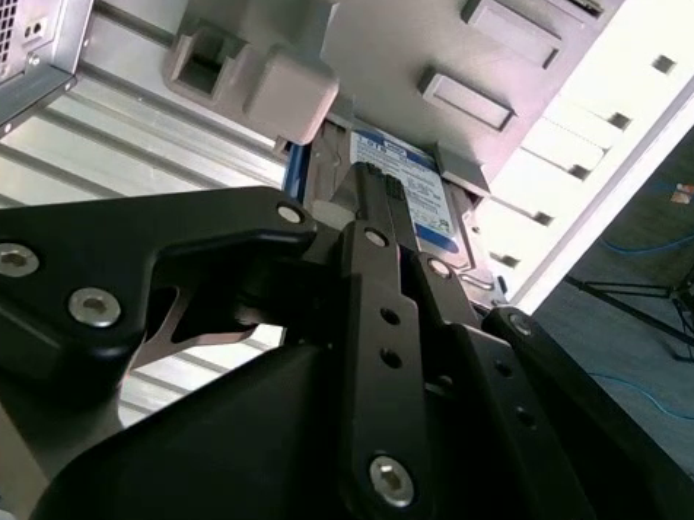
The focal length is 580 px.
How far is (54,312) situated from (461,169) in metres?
0.303

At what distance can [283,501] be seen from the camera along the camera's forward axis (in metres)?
0.065

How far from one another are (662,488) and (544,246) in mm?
340

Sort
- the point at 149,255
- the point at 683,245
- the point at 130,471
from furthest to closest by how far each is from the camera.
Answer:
the point at 683,245 > the point at 149,255 > the point at 130,471

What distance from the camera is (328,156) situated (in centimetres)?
28.3

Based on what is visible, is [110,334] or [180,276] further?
[180,276]

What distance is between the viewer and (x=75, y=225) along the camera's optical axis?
0.085m

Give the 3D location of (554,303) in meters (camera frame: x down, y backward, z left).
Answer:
(0.108, -1.463, -0.519)

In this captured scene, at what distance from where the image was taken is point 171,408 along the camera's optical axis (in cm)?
7.1

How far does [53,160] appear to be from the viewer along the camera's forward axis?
0.380m

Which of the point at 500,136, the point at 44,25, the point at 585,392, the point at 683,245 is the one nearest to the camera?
the point at 585,392

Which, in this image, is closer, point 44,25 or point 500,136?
point 44,25

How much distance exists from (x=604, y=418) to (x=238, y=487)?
69mm

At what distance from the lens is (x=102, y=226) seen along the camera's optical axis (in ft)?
0.288

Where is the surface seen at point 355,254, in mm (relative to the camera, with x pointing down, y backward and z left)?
(-1, -111, -1)

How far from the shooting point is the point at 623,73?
13.62 inches

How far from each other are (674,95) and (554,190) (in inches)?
3.51

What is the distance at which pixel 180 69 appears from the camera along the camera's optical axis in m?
0.301

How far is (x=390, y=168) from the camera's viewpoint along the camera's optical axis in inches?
12.15

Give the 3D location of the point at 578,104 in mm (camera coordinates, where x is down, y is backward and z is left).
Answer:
(-97, -357, -143)

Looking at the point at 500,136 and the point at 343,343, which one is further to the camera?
the point at 500,136

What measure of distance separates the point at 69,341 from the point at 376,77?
0.301 metres

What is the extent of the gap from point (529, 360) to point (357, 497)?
0.061 m
